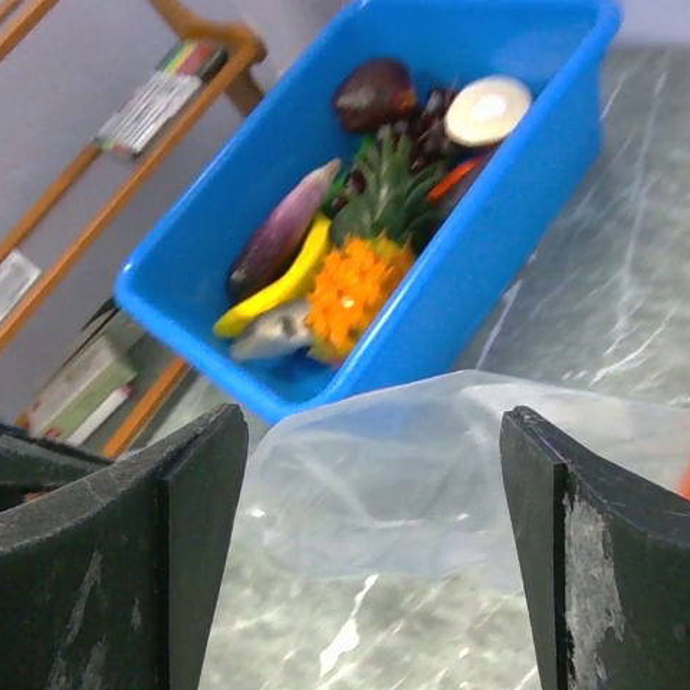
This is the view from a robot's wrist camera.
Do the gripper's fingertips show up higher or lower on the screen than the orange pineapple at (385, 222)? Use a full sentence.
In the frame, the gripper's fingertips appear lower than the orange pineapple at (385, 222).
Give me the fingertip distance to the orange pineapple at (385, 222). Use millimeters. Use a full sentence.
The orange pineapple at (385, 222) lies roughly 355 millimetres from the fingertips.
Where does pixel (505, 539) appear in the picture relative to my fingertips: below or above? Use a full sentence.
Pixel (505, 539) appears below the fingertips in the picture.
